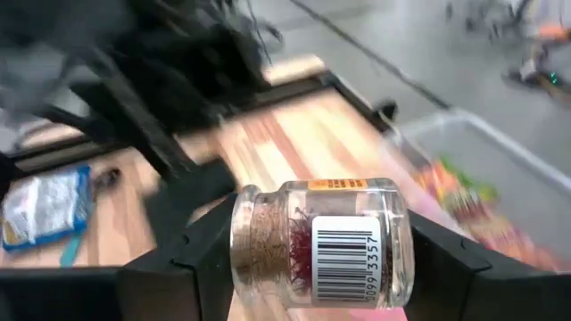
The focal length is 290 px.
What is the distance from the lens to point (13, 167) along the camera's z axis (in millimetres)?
559

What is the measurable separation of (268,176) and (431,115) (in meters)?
1.929

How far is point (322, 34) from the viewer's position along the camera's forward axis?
3.031 meters

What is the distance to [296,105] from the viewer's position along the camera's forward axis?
0.725 m

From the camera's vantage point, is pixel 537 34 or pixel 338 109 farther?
pixel 537 34

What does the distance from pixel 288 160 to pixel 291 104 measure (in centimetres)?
18.9

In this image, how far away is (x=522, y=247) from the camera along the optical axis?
36.3 centimetres

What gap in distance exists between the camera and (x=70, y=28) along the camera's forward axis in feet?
0.453

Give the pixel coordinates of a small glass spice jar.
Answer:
(322, 245)

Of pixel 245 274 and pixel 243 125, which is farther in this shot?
pixel 243 125

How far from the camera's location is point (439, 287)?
0.226 feet

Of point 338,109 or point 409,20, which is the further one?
point 409,20

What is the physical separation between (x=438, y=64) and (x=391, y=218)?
302.2cm

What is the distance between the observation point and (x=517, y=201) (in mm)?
422

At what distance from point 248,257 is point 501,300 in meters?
0.066

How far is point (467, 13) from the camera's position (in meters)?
3.346

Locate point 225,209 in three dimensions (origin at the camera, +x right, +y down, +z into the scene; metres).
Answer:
(-0.019, 0.015, 0.093)

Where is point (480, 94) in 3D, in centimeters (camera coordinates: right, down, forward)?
(155.3, -53.0, 229.8)
